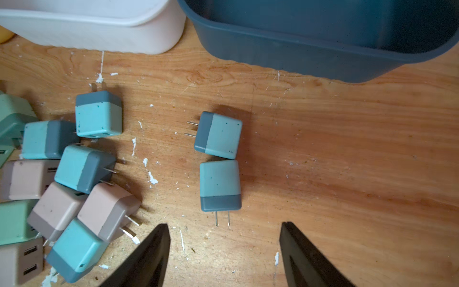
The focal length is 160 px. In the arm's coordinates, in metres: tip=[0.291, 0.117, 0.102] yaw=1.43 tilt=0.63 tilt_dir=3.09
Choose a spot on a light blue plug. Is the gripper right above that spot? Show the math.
Light blue plug: at (79, 248)
Going straight down, the gripper lands at: (229, 206)
Error right in the picture: about -0.153 m
Error up in the picture: about -0.042 m
Picture right, in the arm's axes = (cos(yaw), sin(yaw)) = (cos(1.43), sin(1.43)) = (0.140, 0.990)
Picture up, in the arm's axes = (-sin(yaw), cos(yaw)) = (-0.990, 0.140)
Move = error right * picture right + error up * picture up = -0.153 * (0.140, 0.990) + (-0.042) * (-0.990, 0.140) = (0.020, -0.157) m
Target = tip + move = (0.291, 0.117) + (0.020, -0.157) = (0.311, -0.040) m
Distance to move = sqrt(0.020^2 + (-0.157)^2) = 0.158 m
Lined up (within 0.02 m)? 0.158 >= 0.02, so no
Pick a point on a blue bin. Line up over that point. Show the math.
Blue bin: at (324, 24)
Going straight down, the gripper lands at: (229, 206)
Error right in the picture: about 0.117 m
Error up in the picture: about 0.200 m
Picture right, in the arm's axes = (cos(yaw), sin(yaw)) = (cos(1.43), sin(1.43)) = (0.140, 0.990)
Picture up, in the arm's axes = (-sin(yaw), cos(yaw)) = (-0.990, 0.140)
Move = error right * picture right + error up * picture up = 0.117 * (0.140, 0.990) + 0.200 * (-0.990, 0.140) = (-0.182, 0.144) m
Target = tip + move = (0.291, 0.117) + (-0.182, 0.144) = (0.109, 0.261) m
Distance to move = sqrt((-0.182)^2 + 0.144^2) = 0.232 m
Lined up before moving (within 0.02 m)? 0.232 >= 0.02, so no
